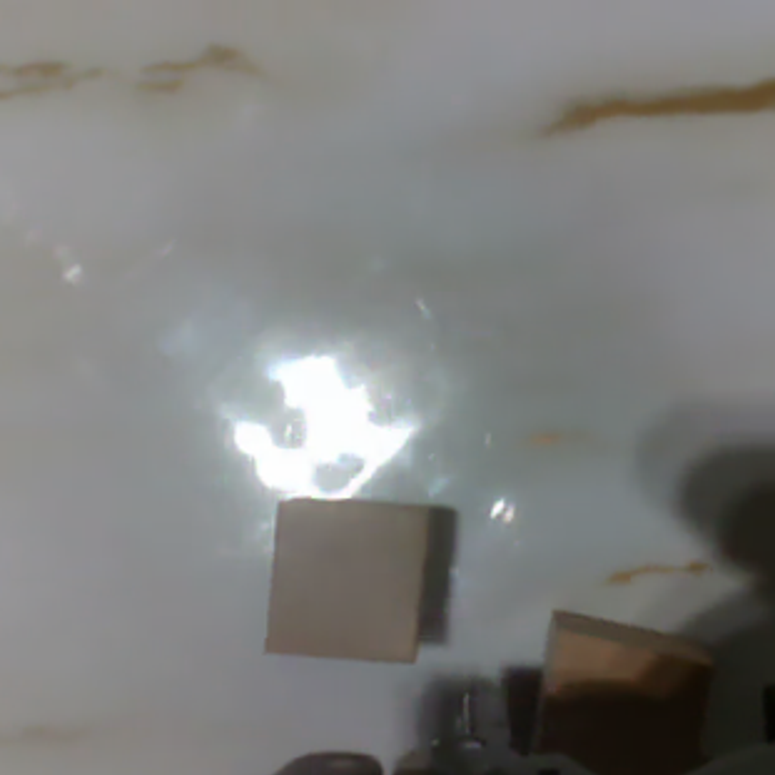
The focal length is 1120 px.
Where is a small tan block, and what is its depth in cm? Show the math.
Location: (350, 544)
Edges: (343, 656), (357, 502)
Apparent size = √((357 - 343)² + (656 - 502)²) = 155 px
Physical size ≈ 2.9 cm
Distance from the camera = focal length × physical size / apparent size = 1120 × 2.9 / 155 = 21.0 cm
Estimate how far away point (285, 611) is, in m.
0.21
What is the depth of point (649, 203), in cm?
23.9
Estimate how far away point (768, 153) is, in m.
0.24
